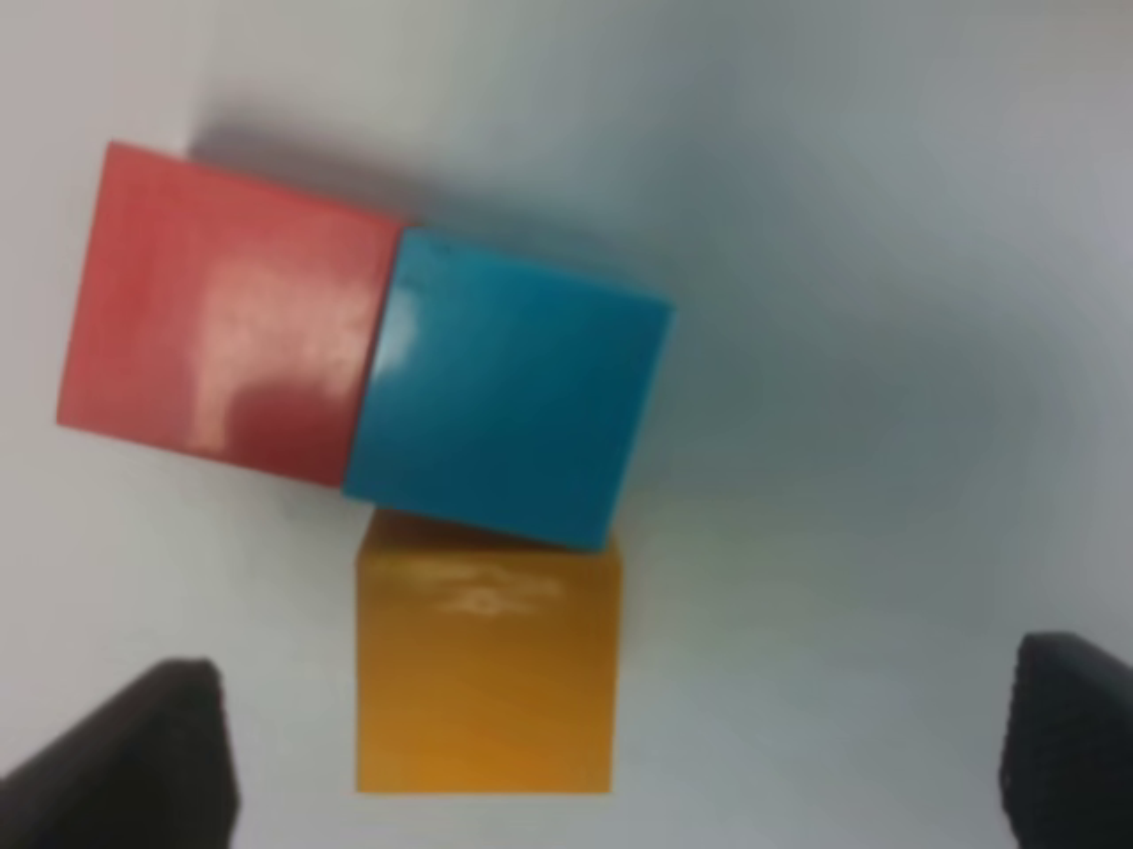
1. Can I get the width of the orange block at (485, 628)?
roughly 39 millimeters
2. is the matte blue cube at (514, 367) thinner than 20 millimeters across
no
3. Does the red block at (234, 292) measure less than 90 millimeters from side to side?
yes
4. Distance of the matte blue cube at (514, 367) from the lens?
roughly 152 millimeters
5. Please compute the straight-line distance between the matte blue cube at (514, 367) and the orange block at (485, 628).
roughly 41 millimeters
